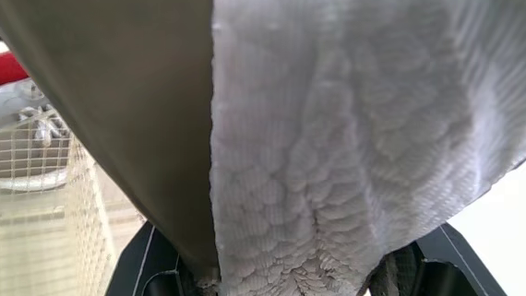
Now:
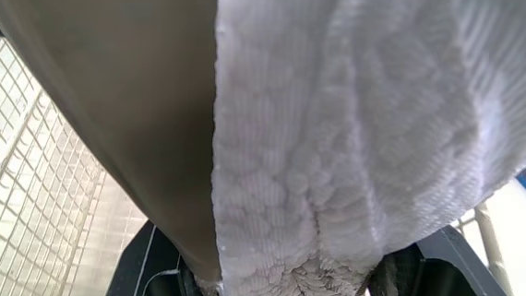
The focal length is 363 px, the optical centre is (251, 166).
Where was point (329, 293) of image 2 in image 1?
moved
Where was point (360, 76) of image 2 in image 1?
moved
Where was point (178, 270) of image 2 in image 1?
on the gripper
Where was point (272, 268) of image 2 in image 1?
moved
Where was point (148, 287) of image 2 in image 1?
on the gripper
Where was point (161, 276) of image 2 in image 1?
on the gripper
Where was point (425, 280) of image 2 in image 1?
on the gripper
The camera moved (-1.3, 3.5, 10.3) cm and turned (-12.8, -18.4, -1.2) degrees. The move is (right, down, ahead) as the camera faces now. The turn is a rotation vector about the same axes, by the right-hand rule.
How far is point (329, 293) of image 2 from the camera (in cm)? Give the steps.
Match in image 1: it moved, so can't triangulate
Depth ≈ 8.1 cm
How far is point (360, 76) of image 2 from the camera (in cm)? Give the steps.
Match in image 1: it moved, so can't triangulate
Depth ≈ 5.4 cm
